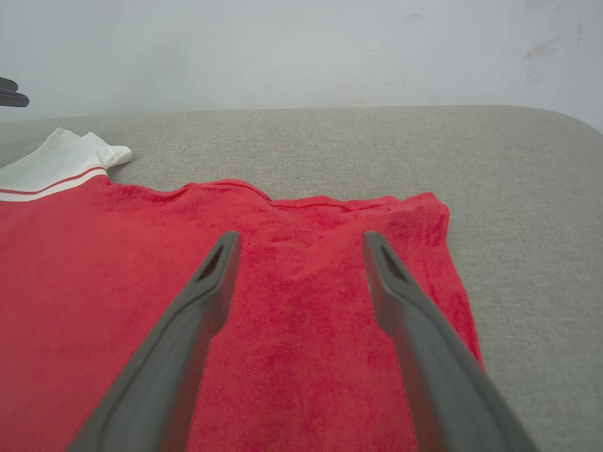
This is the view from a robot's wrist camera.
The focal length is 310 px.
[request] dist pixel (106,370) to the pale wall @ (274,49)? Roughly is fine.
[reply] about 49 centimeters
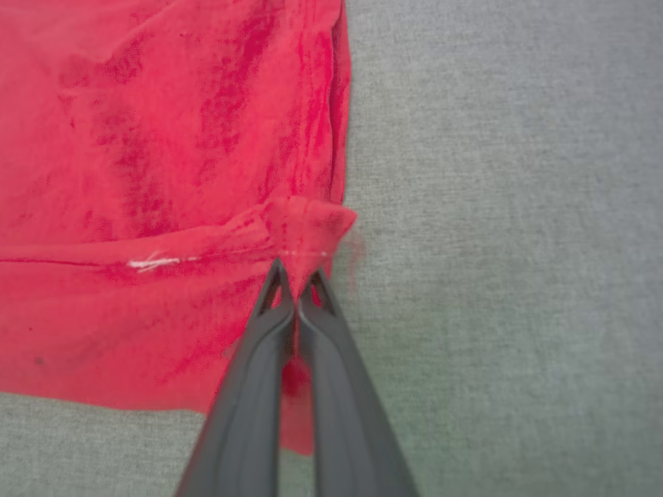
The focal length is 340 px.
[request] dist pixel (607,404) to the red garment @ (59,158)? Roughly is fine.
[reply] about 24 centimeters
